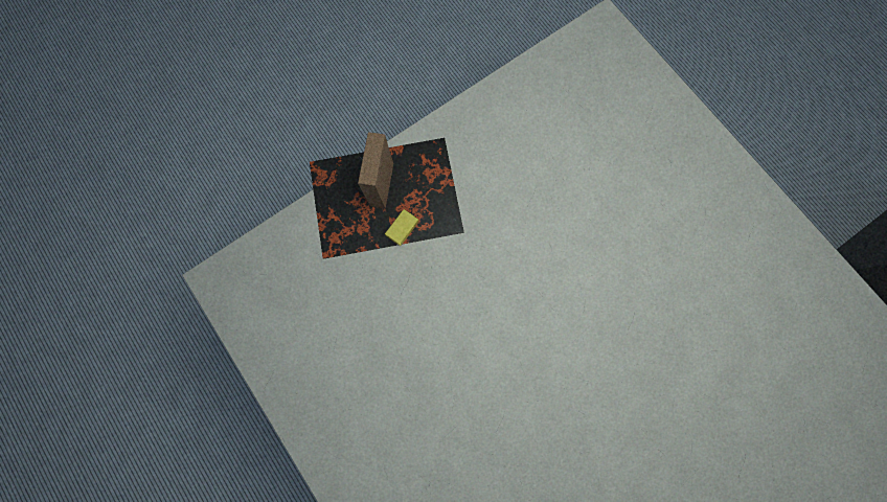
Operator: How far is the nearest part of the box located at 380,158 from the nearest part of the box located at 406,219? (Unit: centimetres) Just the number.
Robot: 3.6
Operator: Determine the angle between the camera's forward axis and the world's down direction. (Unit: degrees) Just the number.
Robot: 12
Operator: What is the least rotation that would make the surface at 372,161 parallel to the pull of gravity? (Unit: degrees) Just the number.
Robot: 89
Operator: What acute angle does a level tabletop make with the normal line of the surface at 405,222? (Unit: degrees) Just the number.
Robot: 90
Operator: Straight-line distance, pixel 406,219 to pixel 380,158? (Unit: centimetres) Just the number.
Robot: 15.1
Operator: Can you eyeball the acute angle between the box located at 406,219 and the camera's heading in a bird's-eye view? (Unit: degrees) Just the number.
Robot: 37
